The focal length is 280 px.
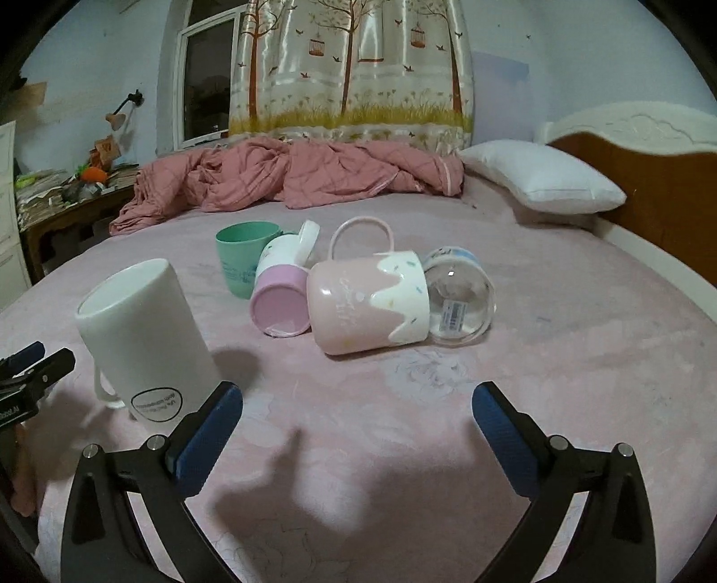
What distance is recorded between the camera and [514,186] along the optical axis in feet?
2.076

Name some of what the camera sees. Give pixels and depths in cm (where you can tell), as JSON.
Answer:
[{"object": "white pillow", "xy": [542, 184], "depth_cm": 55.2}, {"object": "clear glass cup", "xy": [462, 305]}, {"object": "green cup", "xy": [244, 256], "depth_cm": 31.8}, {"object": "white-and-purple mug", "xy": [282, 292], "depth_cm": 24.3}, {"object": "pink-and-white mug", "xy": [368, 305], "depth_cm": 20.7}, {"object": "tall white mug", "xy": [143, 341], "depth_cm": 11.0}]

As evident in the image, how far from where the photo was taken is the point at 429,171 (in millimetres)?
987

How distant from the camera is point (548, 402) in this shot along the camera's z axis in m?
0.162

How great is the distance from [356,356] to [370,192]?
866mm

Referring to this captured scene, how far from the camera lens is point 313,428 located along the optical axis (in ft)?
0.529

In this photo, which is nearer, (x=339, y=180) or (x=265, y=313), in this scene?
(x=265, y=313)

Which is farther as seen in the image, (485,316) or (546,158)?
(546,158)

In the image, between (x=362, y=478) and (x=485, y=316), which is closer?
(x=362, y=478)

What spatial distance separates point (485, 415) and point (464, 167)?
121.0 centimetres

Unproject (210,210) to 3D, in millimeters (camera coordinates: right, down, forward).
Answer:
(-581, -361, 928)

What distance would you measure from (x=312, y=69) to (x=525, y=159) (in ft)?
3.413

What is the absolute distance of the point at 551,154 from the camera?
599 millimetres

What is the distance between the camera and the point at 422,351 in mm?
231

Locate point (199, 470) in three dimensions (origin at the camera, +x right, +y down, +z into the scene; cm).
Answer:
(-5.2, 5.6, 6.7)

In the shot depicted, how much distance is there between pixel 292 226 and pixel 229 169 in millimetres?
574

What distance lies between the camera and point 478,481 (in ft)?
0.392

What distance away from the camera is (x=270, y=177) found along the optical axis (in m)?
0.946
